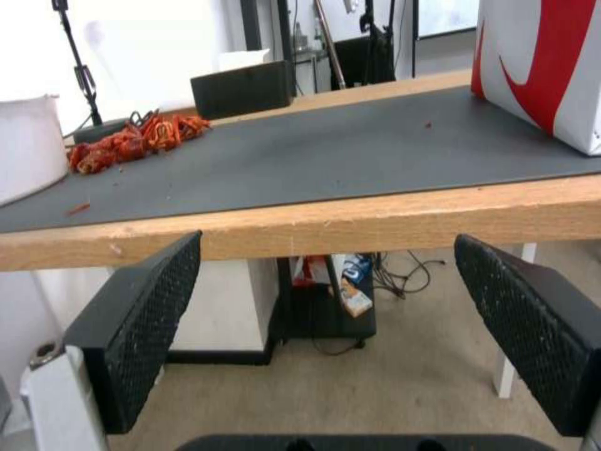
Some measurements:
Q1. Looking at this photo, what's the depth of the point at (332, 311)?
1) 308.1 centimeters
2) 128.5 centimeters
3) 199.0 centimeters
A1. 2)

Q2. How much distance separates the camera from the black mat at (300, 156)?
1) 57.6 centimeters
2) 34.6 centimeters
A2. 2)

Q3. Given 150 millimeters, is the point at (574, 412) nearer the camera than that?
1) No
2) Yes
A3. 2)

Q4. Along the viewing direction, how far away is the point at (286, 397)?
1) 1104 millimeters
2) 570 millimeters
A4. 1)

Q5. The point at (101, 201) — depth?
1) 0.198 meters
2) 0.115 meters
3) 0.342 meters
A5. 3)

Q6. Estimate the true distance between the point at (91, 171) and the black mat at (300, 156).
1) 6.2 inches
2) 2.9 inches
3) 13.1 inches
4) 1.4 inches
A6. 3)

